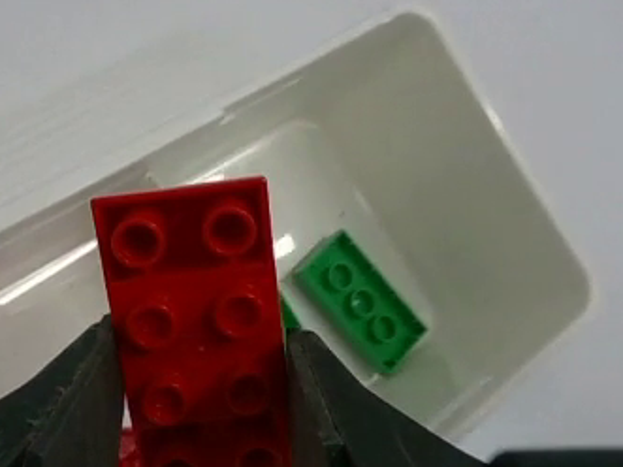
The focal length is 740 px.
is the point at (x=578, y=34) nearer to camera compared to the point at (x=260, y=164)
Return JSON.
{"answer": false}
is the point at (x=275, y=164) nearer to camera compared to the point at (x=108, y=234)
Return JSON.
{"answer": false}
is the point at (x=437, y=74) nearer to camera compared to the point at (x=260, y=14)
Return JSON.
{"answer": true}
Compute the depth of the point at (x=324, y=168) in camera coordinates. Give it in meters. Roughly is fine. Return JSON.
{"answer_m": 0.36}
